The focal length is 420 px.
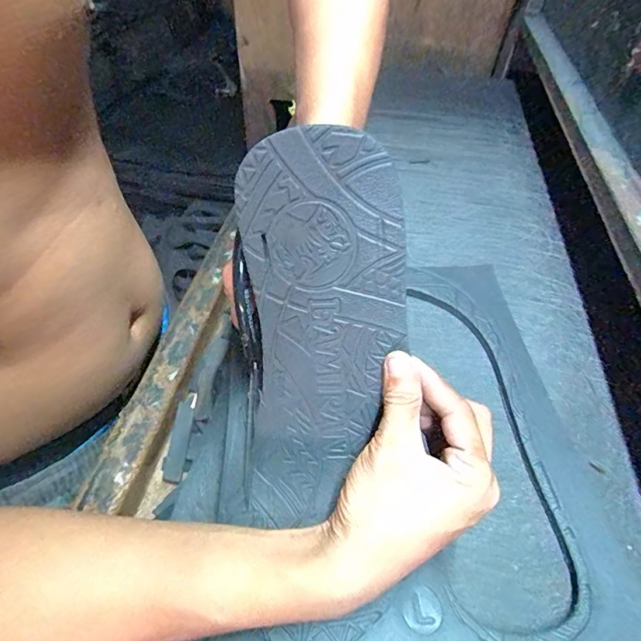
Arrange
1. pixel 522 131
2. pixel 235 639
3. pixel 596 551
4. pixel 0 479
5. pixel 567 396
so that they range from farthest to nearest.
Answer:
pixel 522 131, pixel 567 396, pixel 0 479, pixel 596 551, pixel 235 639

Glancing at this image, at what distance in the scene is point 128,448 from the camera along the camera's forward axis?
35.3cm

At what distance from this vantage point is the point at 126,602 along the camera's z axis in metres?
0.212

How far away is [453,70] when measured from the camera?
1020 mm

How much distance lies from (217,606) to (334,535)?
0.067m

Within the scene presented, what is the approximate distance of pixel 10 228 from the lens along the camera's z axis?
23.1 centimetres

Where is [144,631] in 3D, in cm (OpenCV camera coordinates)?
(-8.9, 15.7, 21.4)

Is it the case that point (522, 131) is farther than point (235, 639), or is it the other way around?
point (522, 131)

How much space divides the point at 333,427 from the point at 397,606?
113mm

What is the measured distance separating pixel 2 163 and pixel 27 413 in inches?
6.63

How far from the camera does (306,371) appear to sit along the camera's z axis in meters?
0.268

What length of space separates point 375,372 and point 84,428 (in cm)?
26.6

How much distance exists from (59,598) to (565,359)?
415 mm

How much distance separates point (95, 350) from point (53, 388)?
0.036 m

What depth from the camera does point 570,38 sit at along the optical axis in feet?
2.114

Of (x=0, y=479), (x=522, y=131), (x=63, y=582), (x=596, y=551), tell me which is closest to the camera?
(x=63, y=582)

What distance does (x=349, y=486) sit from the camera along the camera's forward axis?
0.767 feet

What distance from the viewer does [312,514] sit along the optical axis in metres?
0.281

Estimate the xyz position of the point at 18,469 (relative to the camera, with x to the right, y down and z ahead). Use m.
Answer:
(-0.232, 0.114, 0.325)

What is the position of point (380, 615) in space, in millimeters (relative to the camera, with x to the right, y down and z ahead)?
(36, 178, 255)

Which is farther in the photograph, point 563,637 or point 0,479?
point 0,479

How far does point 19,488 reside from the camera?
32.1 cm

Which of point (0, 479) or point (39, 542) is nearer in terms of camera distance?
point (39, 542)
